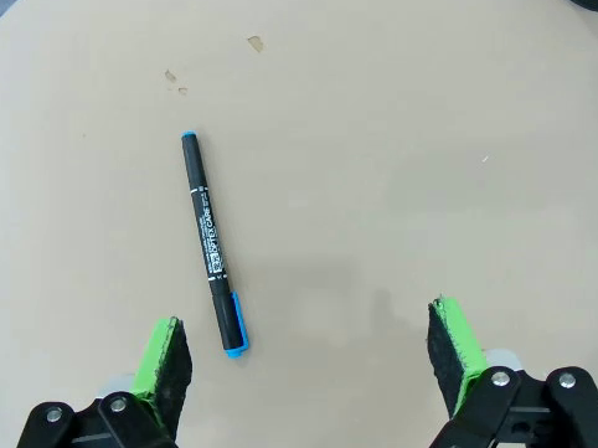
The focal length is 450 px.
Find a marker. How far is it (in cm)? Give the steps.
Pixel: (226, 300)
Opposite edges: (187, 132), (238, 357)
Apparent size = sqrt((238 - 187)^2 + (357 - 132)^2) = 231 px
True size: about 13.3 cm
Depth = focal length * true size / apparent size = 450 * 13.3 / 231 = 25.9 cm
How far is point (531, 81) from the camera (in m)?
0.23
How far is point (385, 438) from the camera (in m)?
0.23
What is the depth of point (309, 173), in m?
0.25
